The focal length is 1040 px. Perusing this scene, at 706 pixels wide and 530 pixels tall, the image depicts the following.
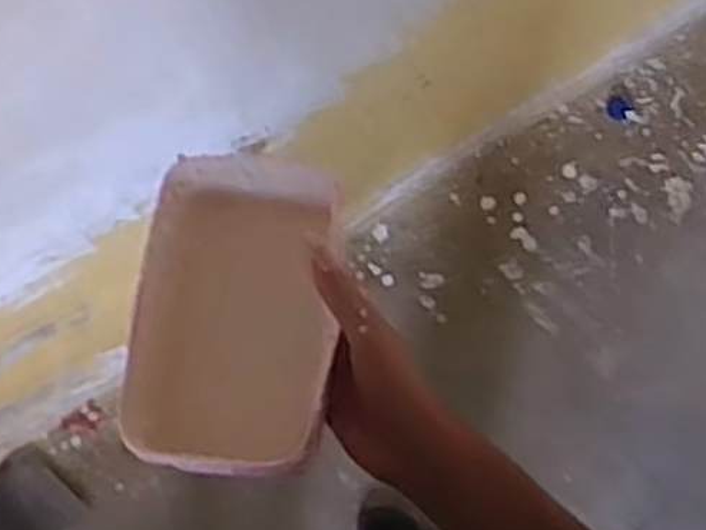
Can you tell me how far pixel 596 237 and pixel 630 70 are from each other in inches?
11.20

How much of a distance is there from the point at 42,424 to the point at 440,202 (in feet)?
2.280

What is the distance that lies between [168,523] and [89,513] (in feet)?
0.392

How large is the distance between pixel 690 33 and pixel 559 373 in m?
0.596

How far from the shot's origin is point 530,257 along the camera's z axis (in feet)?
5.397

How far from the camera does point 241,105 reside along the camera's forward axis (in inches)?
40.71

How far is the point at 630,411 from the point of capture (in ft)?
5.173

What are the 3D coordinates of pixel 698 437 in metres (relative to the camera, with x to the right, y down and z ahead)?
(0.528, 0.264, 1.579)

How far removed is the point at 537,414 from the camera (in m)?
1.626

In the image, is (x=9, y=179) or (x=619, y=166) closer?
(x=9, y=179)

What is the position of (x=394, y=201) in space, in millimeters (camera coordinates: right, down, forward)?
(66, -101, 1655)

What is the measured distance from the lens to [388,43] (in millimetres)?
1145

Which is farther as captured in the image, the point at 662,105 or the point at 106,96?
the point at 662,105

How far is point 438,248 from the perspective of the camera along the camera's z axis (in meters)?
1.656

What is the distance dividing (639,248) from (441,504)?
3.774 feet

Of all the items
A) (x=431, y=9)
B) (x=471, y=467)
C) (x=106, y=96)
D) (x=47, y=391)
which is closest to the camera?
(x=471, y=467)

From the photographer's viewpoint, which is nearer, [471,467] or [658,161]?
[471,467]

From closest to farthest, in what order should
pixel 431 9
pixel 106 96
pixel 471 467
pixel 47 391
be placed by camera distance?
pixel 471 467 → pixel 106 96 → pixel 431 9 → pixel 47 391

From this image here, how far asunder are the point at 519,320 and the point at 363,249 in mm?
270

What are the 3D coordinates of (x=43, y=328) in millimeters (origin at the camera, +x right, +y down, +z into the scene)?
(-364, 75, 1238)

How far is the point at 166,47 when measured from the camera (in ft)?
2.778

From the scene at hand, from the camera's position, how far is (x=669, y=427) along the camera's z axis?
5.175 feet

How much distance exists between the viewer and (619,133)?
1680mm
